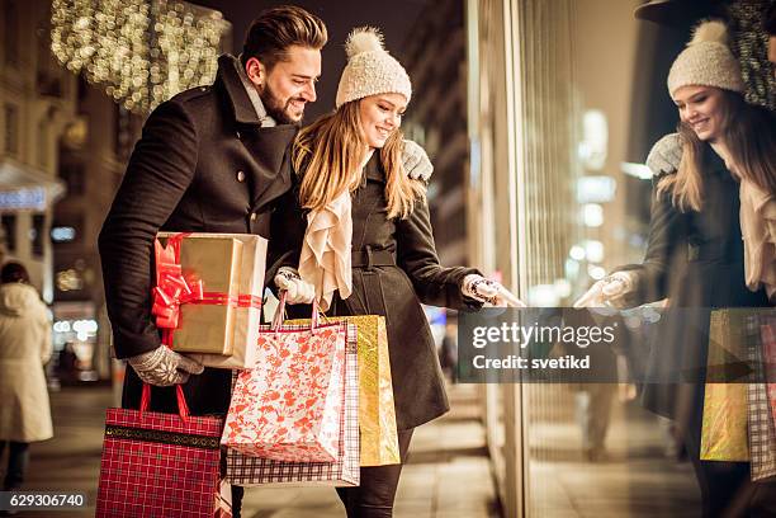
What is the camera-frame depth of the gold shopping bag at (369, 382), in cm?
236.3
